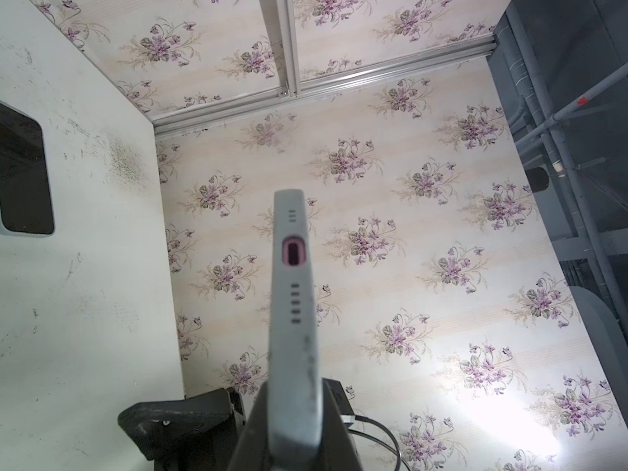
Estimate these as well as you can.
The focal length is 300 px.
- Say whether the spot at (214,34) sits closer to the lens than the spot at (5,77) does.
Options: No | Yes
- No
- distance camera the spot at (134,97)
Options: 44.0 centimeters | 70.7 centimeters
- 70.7 centimeters
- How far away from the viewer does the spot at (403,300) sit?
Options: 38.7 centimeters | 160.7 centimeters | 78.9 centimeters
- 78.9 centimeters
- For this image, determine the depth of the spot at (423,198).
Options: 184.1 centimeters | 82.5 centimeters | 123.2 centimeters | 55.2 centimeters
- 82.5 centimeters
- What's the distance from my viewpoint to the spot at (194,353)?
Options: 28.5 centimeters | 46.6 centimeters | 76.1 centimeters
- 76.1 centimeters
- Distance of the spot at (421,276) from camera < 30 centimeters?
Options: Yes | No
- No
